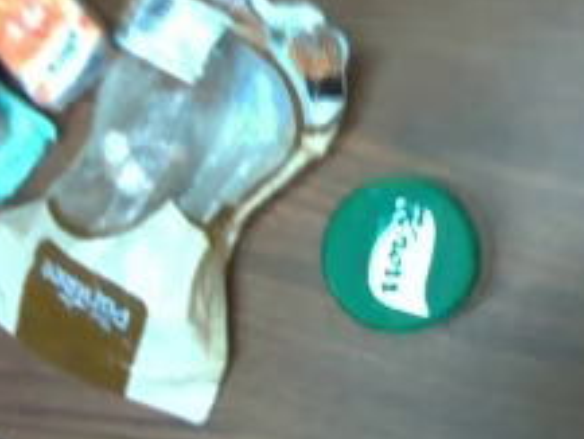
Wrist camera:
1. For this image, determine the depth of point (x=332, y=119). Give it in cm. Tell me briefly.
43.3 cm.
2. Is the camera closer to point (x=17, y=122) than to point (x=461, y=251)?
No
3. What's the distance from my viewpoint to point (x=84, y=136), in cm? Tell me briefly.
Roughly 50.0 cm from the viewpoint.
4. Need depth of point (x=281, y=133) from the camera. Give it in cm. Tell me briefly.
Somewhere near 42.9 cm.
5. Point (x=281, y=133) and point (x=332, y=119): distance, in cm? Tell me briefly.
Looks like 2.6 cm.
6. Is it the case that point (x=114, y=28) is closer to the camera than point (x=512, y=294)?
No
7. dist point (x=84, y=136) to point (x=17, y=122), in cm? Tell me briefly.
Somewhere around 3.4 cm.
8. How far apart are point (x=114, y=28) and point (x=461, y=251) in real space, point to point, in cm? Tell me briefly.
They're about 24.9 cm apart.
